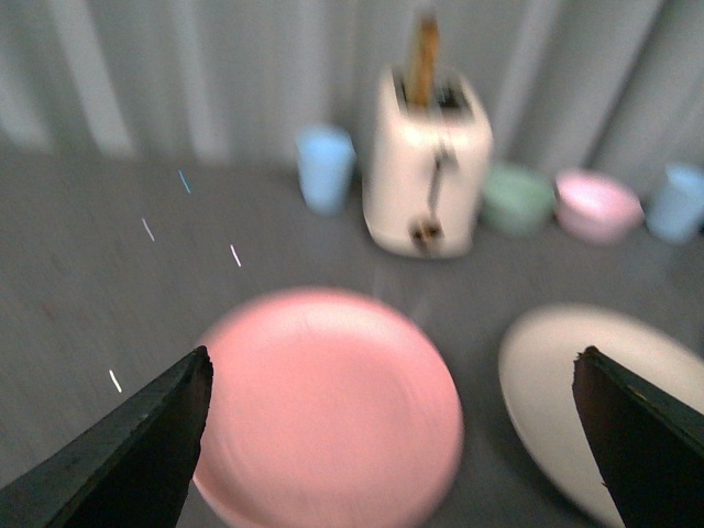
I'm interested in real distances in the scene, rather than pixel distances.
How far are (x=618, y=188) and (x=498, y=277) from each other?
0.34 m

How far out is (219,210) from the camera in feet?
2.02

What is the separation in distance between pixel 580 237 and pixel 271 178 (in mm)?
473

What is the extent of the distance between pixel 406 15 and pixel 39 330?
1.891 feet

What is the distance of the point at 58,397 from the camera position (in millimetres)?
373

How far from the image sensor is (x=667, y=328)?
0.51m

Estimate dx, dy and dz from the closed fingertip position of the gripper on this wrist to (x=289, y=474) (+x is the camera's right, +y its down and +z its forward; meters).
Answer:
(-0.057, 0.136, 0.234)

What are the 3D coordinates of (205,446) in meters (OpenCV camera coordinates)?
(-0.115, 0.138, 0.343)

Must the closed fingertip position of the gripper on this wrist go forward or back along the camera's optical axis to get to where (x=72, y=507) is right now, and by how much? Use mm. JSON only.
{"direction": "back", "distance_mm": 45}

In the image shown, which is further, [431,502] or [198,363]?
[431,502]

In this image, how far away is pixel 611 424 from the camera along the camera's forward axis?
8.7 cm

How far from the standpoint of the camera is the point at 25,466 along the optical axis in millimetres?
328

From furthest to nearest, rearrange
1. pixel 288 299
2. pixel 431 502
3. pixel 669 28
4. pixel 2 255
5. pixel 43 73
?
pixel 43 73 > pixel 669 28 > pixel 2 255 > pixel 288 299 > pixel 431 502

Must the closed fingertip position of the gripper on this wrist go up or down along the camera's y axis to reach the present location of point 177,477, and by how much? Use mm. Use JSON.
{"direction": "down", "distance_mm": 19}

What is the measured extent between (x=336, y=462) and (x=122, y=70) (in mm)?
610

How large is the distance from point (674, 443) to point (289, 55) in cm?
65.5

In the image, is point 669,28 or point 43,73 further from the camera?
point 43,73

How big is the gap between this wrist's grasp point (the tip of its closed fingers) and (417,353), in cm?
33.0

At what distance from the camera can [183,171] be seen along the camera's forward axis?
2.272 feet

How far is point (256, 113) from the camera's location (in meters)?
0.69

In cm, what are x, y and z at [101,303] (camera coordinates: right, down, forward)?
(-26.5, 3.4, 46.1)

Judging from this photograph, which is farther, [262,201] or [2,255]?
[262,201]

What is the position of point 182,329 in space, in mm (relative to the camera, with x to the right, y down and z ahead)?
(-172, 60, 444)

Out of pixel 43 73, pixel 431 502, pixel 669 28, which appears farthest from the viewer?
pixel 43 73

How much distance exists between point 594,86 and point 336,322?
0.51 metres

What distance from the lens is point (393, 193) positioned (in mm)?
517

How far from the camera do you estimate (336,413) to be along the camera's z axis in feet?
1.26
